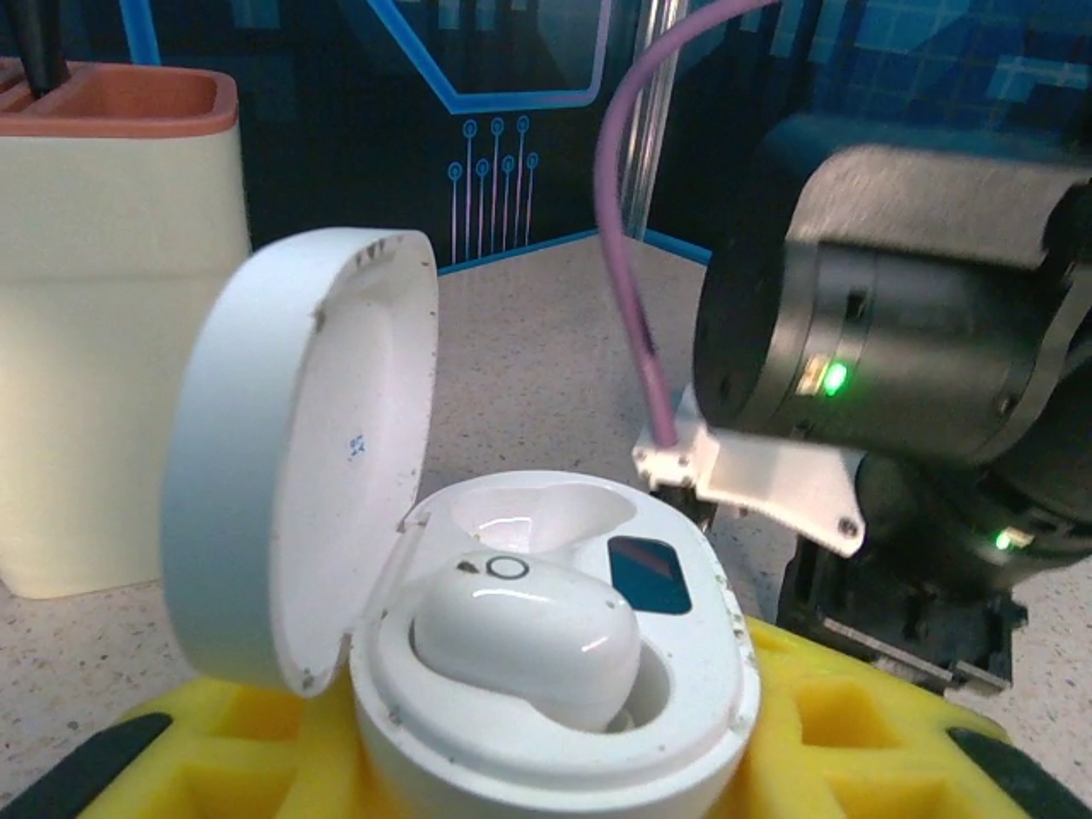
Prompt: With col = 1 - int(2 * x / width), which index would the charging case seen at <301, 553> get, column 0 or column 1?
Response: Column 1

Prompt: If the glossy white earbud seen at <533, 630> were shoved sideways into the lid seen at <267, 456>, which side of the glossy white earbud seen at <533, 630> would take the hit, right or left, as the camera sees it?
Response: Left

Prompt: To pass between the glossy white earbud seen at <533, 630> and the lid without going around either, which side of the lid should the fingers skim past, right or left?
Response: Right

